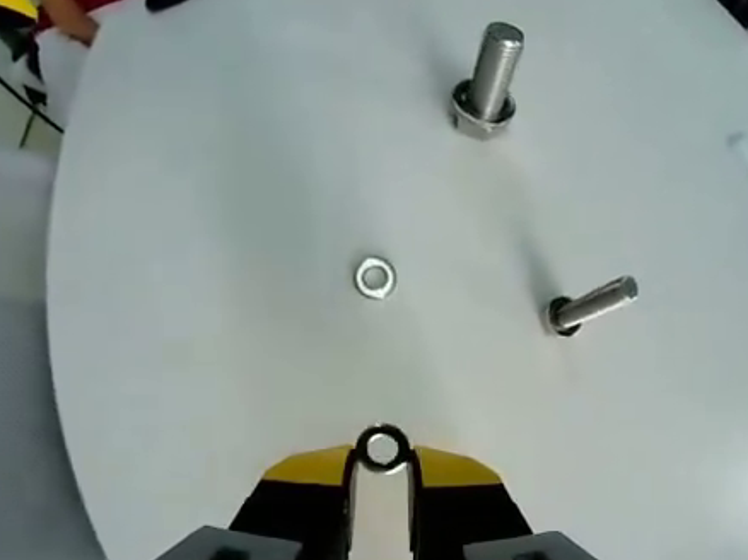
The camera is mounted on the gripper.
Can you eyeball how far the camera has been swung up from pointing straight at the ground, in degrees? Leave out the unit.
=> 16
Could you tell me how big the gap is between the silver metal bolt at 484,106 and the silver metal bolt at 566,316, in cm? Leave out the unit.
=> 9.2
